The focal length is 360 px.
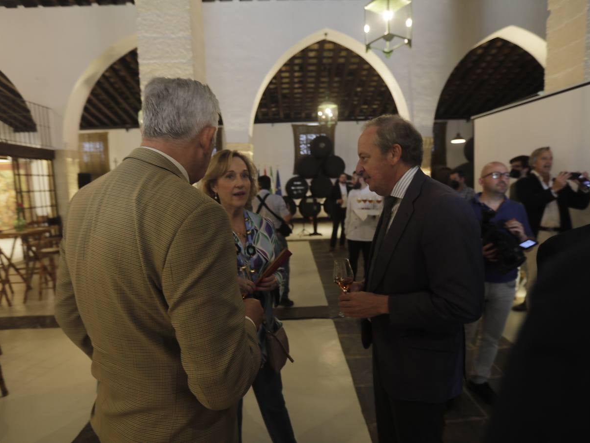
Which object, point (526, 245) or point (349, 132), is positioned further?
point (349, 132)

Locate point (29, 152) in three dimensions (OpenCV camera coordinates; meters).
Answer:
(-6.10, -1.58, 8.33)

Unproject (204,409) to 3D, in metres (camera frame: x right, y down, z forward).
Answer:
(-0.26, 0.55, 1.05)

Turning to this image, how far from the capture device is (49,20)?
800 centimetres

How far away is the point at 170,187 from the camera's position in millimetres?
933

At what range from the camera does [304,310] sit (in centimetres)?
467

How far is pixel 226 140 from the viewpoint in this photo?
25.4 feet

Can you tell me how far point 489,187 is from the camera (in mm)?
2789

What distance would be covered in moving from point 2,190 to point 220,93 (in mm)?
9549

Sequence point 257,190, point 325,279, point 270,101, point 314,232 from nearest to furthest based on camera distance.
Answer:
point 257,190
point 325,279
point 314,232
point 270,101

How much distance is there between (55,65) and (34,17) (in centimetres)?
106

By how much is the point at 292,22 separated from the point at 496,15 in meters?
4.27

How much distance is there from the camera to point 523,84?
40.3 feet

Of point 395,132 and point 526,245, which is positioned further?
point 526,245

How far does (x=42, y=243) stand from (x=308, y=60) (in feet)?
26.2

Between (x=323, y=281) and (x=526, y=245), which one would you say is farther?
(x=323, y=281)

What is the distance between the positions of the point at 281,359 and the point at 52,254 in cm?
689

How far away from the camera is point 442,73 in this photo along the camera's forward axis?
25.4 feet

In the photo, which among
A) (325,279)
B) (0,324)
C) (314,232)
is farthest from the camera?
(314,232)

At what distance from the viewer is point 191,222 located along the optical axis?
0.89m

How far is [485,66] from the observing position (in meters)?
10.7

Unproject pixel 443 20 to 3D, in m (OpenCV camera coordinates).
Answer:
(3.17, -4.27, 7.61)

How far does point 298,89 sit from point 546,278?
12903 millimetres
